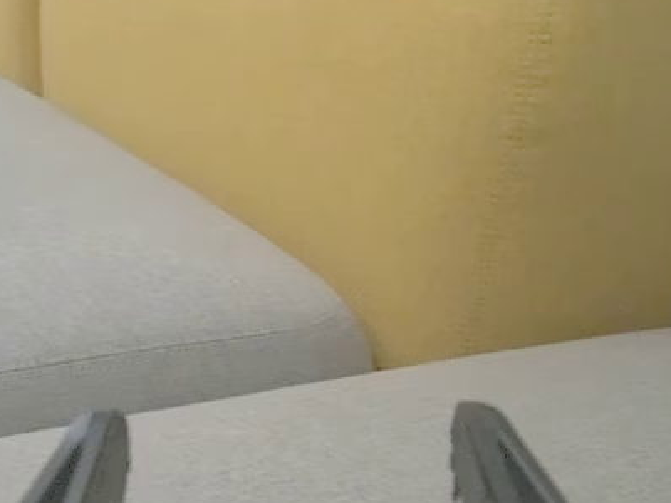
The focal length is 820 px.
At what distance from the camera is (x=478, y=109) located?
2.009 ft

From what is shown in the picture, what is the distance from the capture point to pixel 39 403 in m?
0.481

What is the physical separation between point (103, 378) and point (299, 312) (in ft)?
0.548

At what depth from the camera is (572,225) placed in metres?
0.639

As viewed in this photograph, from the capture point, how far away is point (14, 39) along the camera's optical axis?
1.542 metres

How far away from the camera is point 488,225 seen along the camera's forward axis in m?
0.628

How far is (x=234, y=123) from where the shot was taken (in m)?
0.886

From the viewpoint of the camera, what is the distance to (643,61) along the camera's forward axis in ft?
2.027

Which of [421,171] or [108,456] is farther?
[421,171]

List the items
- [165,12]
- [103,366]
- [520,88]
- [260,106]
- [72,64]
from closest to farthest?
[103,366], [520,88], [260,106], [165,12], [72,64]

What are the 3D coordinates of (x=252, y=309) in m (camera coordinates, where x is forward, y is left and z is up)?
(0.596, 0.061, -0.042)

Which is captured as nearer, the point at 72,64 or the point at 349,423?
the point at 349,423

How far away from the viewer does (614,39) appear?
599mm

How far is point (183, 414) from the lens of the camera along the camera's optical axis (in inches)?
15.17

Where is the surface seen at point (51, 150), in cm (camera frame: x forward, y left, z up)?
(86.9, 30.0, 10.7)

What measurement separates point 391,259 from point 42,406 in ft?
1.026

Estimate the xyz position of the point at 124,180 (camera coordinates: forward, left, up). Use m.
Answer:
(0.800, 0.204, 0.069)

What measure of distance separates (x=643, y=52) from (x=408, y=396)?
1.115 feet

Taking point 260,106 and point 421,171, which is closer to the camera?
point 421,171

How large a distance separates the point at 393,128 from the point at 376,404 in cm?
32.1

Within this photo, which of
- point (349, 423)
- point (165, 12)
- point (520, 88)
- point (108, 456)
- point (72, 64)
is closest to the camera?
point (108, 456)

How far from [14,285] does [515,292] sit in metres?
0.368

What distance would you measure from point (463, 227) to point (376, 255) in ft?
0.300
